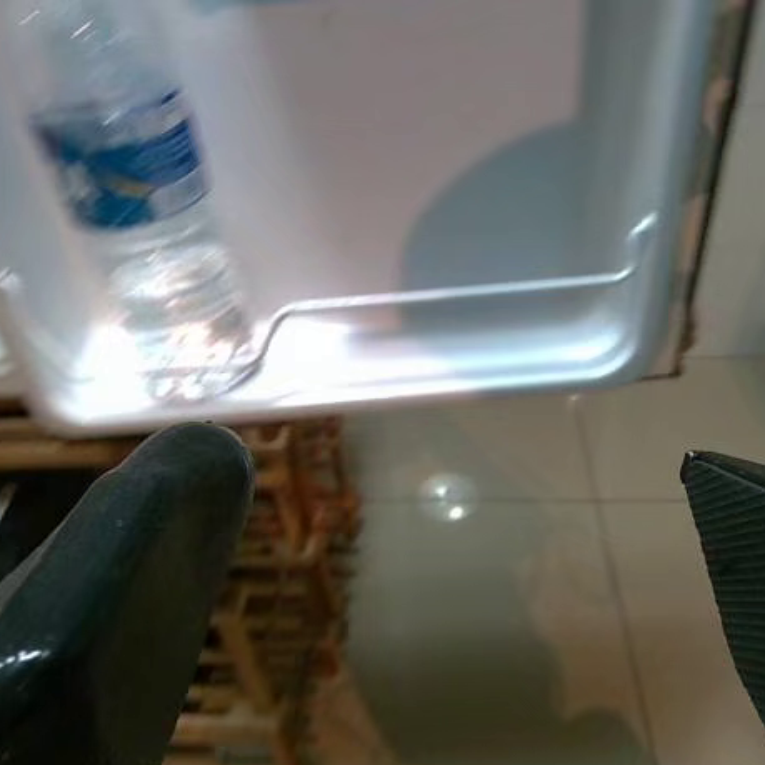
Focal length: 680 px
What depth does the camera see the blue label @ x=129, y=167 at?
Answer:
26 centimeters.
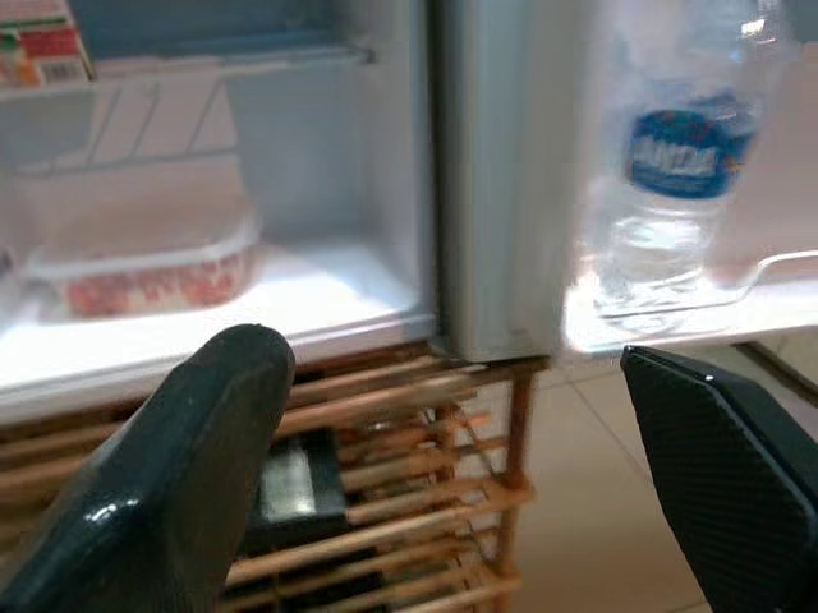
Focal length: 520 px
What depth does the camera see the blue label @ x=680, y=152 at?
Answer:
27 centimeters.
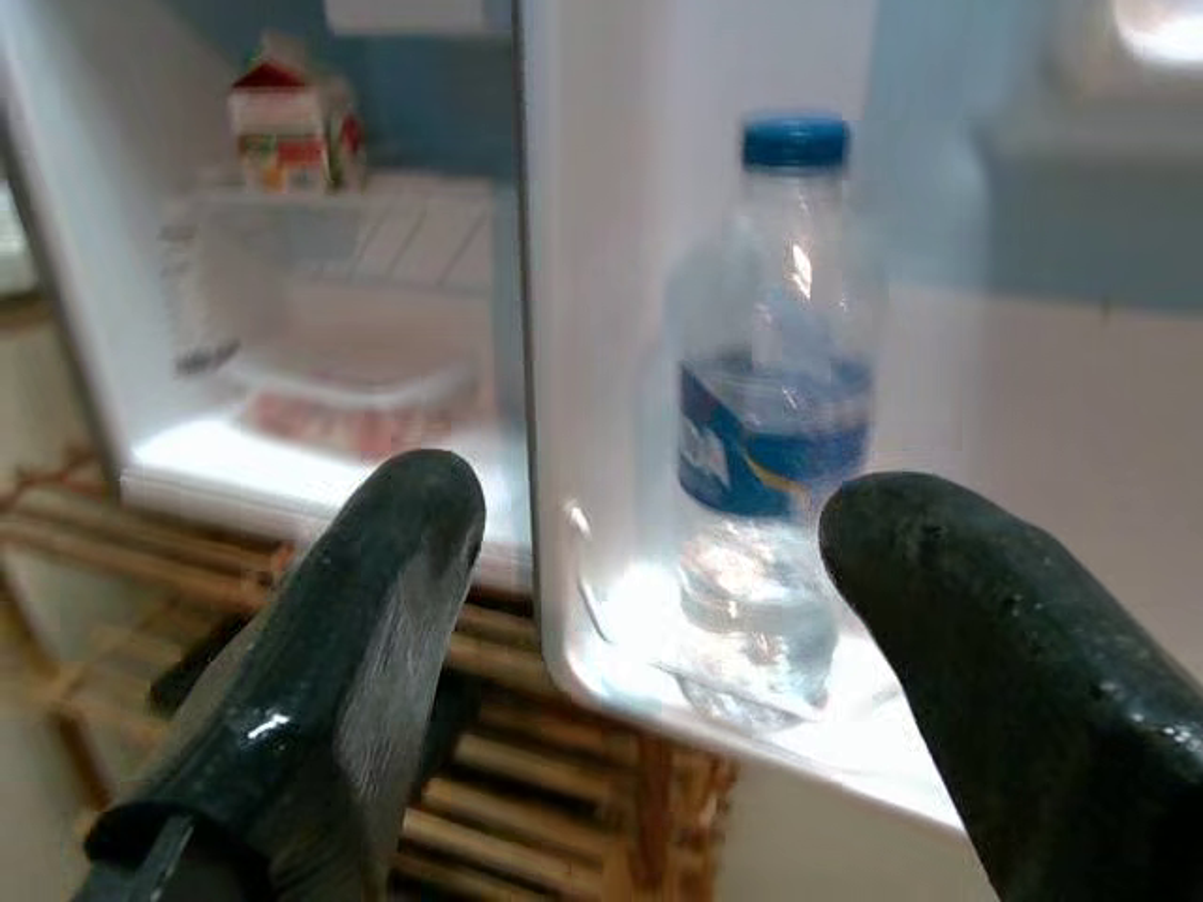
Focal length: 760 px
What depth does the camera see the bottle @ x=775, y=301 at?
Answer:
22 centimeters.
